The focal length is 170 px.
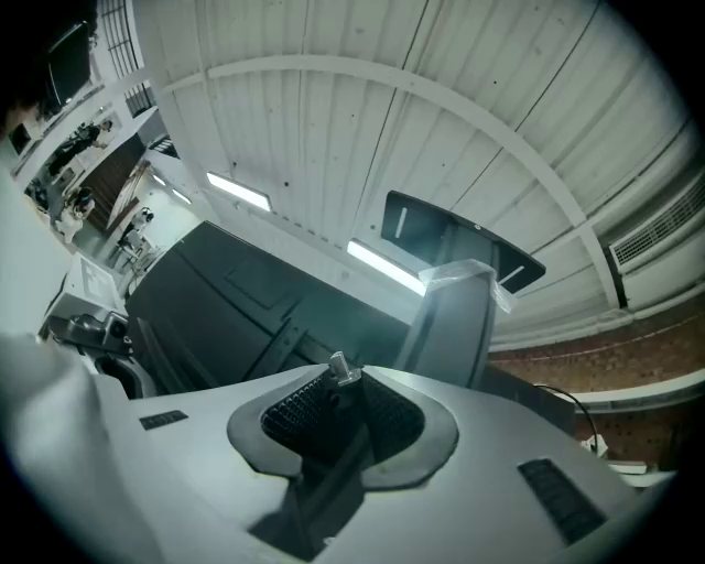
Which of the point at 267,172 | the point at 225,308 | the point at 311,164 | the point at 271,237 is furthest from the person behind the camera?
the point at 271,237

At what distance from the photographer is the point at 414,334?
0.126m

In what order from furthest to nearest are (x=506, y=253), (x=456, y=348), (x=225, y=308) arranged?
(x=225, y=308) > (x=506, y=253) > (x=456, y=348)

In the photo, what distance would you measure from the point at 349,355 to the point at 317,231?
2306mm

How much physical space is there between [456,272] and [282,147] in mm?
1965

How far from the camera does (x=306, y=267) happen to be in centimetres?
335.7

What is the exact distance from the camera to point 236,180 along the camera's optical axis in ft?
6.923

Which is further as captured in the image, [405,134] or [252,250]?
[405,134]

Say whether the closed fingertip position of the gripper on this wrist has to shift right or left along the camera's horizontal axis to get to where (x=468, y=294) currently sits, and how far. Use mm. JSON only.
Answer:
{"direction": "right", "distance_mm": 116}

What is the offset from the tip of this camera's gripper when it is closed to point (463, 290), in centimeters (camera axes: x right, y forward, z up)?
(11.1, 3.2, 4.6)

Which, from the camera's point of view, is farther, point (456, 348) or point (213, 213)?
point (213, 213)

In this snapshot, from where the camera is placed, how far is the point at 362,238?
1985 millimetres

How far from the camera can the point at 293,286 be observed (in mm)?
286

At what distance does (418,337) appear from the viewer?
0.407ft

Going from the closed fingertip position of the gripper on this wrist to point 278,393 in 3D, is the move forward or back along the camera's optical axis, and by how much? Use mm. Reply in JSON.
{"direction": "back", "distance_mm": 41}

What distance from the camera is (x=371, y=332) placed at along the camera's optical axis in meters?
0.251

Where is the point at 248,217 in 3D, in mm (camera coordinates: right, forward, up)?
(-1885, 2735, 1216)

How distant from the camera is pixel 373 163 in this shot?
3.805 ft

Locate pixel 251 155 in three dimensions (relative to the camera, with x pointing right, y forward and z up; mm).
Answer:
(-1193, 1583, 1547)

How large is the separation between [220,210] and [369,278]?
11.552 ft

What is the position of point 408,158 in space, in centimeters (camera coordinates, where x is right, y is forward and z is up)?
(41.4, 100.3, 89.1)

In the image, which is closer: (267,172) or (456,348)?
(456,348)

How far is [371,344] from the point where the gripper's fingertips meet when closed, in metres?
0.142

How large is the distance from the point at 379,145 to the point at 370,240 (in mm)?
1056

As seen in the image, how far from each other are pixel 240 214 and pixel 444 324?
11.939ft

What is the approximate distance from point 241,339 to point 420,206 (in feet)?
1.051

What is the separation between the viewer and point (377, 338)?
0.245 m
